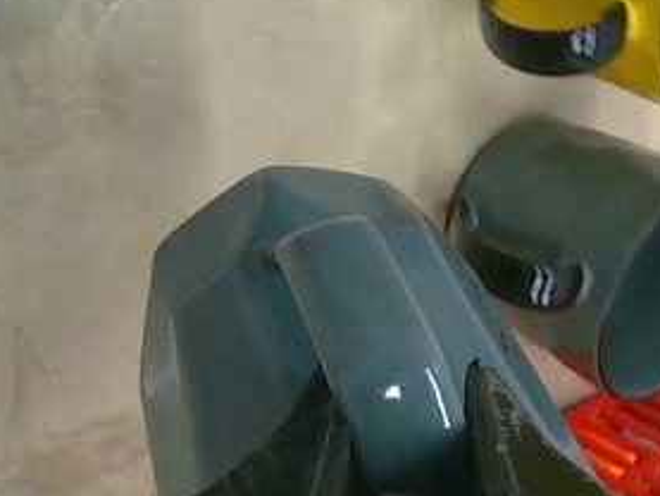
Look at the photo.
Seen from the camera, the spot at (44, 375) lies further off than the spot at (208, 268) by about 11.3 cm.
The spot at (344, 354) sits 12.2 cm from the camera.
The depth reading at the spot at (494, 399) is 11.8 cm.
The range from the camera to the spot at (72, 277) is 28.8 cm.
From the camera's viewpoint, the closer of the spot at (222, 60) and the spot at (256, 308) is the spot at (256, 308).
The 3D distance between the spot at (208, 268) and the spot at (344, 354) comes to 6.7 cm.
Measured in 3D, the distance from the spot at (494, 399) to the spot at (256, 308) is 6.1 cm.
